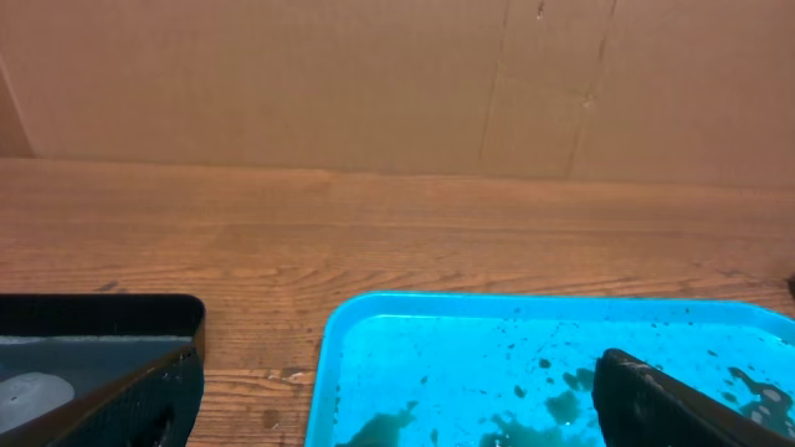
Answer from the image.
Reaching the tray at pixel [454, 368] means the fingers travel 4 centimeters right, 16 centimeters down and 15 centimeters forward.
